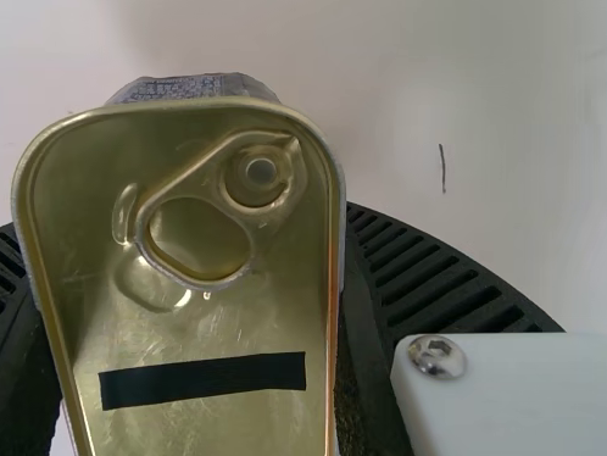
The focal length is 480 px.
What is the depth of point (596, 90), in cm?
19.3
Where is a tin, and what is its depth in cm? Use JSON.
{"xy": [246, 317], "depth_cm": 8.6}
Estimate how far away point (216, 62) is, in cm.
18.0
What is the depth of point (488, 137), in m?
0.196
